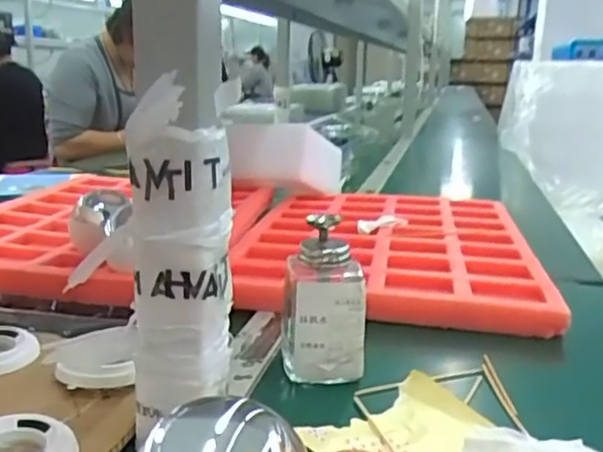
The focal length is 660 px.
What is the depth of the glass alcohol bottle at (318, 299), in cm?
49.6
